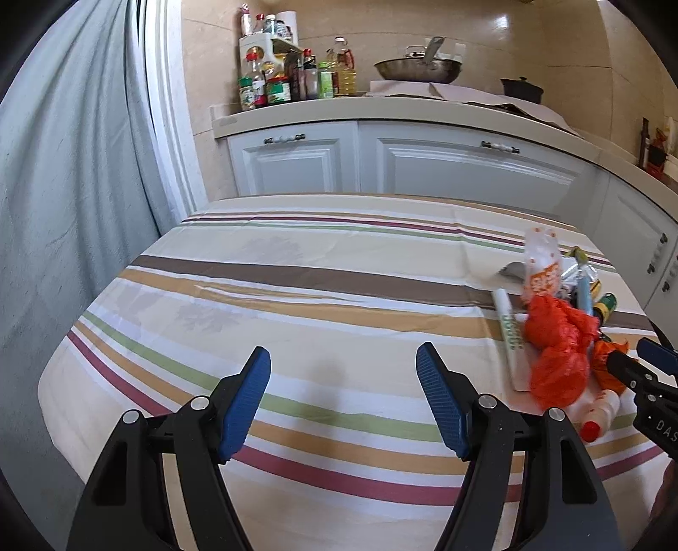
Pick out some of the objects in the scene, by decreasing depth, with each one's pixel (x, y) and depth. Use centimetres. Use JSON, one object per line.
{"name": "sauce bottle", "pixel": [324, 74], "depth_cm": 67.1}
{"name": "sauce bottle", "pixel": [311, 76], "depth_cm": 57.7}
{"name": "sauce bottle", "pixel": [247, 96], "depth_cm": 56.1}
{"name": "sauce bottle", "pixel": [254, 72], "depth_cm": 55.3}
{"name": "clear plastic bag", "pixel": [543, 261], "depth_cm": 18.1}
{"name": "white tube", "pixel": [519, 366], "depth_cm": 15.4}

